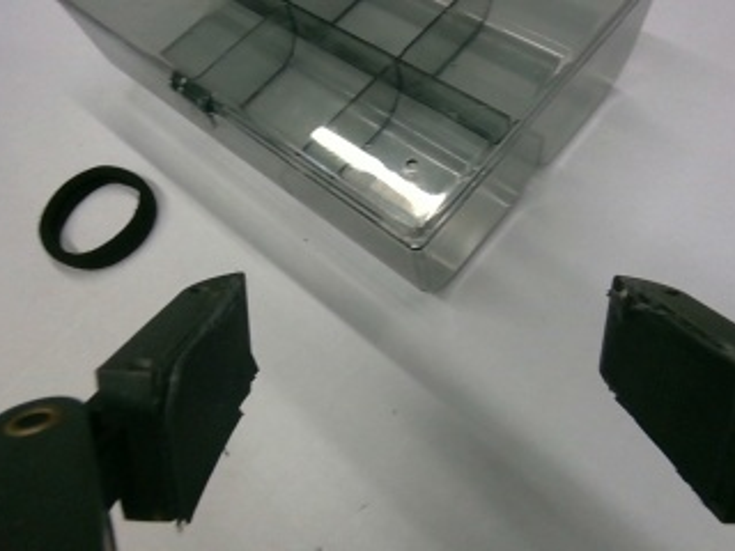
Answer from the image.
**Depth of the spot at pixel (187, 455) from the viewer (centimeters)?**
7.0 cm

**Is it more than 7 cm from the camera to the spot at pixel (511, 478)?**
Yes

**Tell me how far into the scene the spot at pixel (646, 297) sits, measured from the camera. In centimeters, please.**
8.3 cm

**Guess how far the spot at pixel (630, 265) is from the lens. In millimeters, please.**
161 mm

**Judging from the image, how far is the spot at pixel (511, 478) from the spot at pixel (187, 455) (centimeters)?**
10.4 cm

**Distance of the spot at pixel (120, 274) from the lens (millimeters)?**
196 mm

